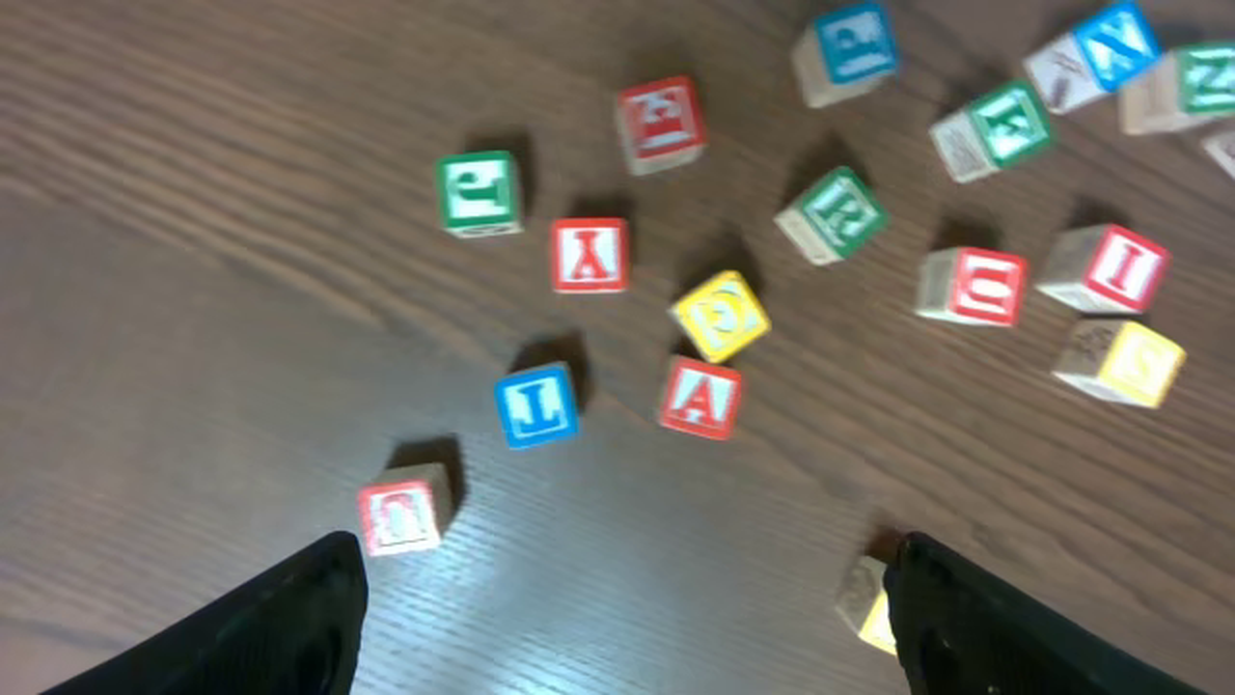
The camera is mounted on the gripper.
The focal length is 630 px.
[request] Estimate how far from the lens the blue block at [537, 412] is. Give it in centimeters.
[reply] The blue block at [537, 412] sits about 26.5 cm away.
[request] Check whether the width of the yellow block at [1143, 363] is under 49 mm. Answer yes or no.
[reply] Yes
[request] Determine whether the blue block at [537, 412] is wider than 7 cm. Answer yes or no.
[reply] No
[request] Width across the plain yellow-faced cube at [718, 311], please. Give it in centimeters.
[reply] The plain yellow-faced cube at [718, 311]: about 3.2 cm.
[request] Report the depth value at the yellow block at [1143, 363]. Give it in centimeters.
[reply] The depth is 27.4 cm.
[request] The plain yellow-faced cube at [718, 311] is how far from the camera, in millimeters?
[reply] Roughly 266 mm.
